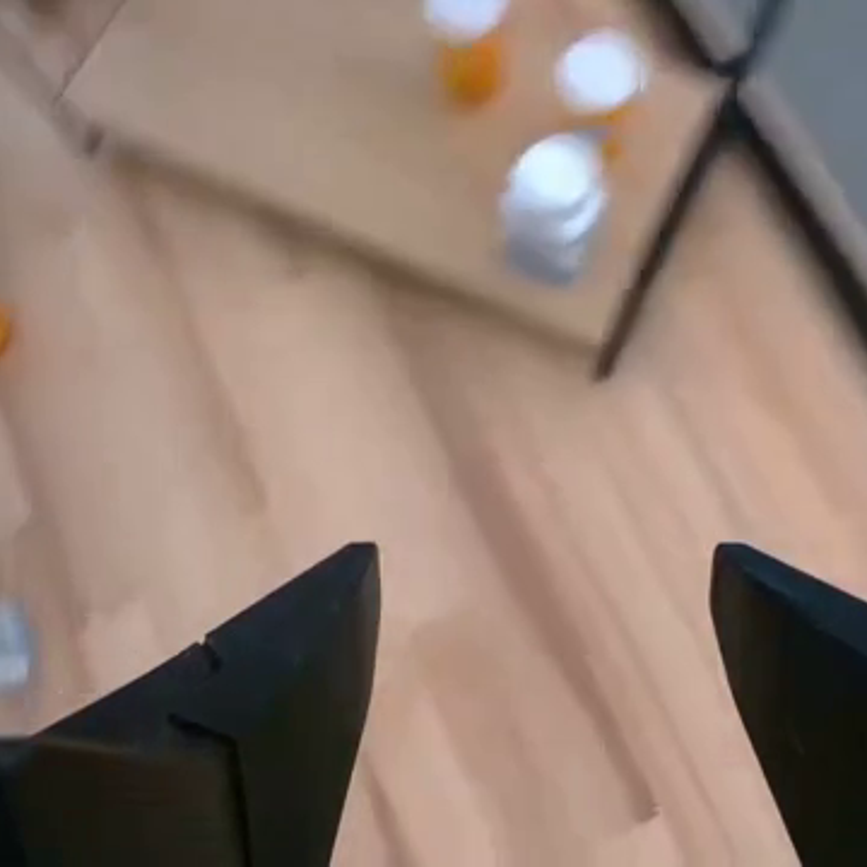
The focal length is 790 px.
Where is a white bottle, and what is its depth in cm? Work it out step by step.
Location: (552, 196)
Endpoints: (506, 189), (600, 221)
Span in pixels = √((600 - 506)² + (221 - 189)²) = 99 px
Physical span ≈ 5.2 cm
Distance from the camera = focal length · physical span / span in pixels = 790 · 5.2 / 99 = 41.5 cm
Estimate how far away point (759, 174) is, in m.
0.54
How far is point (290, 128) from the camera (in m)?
0.50
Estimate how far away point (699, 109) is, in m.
0.50
